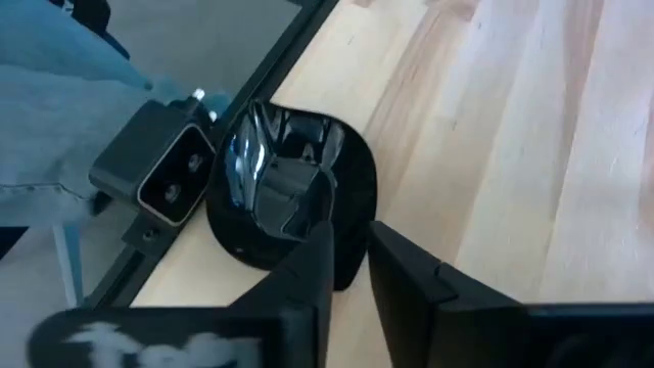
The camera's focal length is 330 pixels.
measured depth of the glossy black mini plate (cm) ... 17
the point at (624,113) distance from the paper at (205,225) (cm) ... not in this picture
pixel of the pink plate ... can't see any pink plate
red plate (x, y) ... not in frame
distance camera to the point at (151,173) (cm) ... 14
